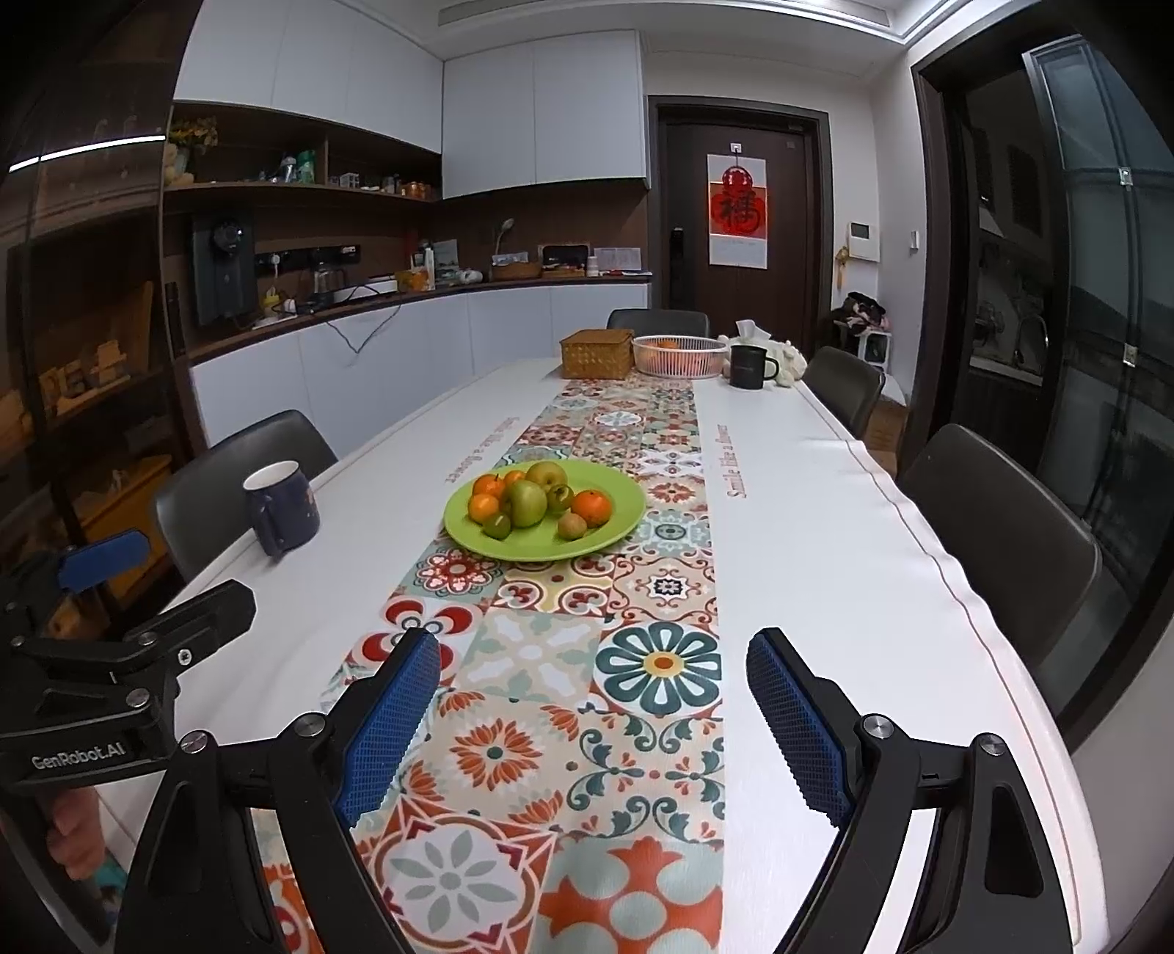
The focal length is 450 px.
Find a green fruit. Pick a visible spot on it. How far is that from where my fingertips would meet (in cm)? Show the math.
Where the fingertips would meet: pixel (597, 630), depth ≈ 12.9 cm
Green fruit: pixel (527, 498), depth ≈ 45.5 cm
Ahead = object depth - fingertip depth = 45.5 - 12.9 = 32.6 cm
Right of the fingertips ≈ -6.7 cm
Down from the fingertips ≈ -4.4 cm
Straight-line distance = sqrt(ahead^2 + right^2 + down^2) = sqrt(32.6^2 + (-6.7)^2 + (-4.4)^2) = 33.6 cm
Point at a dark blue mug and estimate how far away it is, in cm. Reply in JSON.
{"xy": [279, 498], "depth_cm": 42.1}
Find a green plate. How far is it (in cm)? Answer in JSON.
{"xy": [536, 544], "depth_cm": 44.7}
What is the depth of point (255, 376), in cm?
91.6
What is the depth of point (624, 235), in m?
2.042
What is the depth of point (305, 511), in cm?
45.6
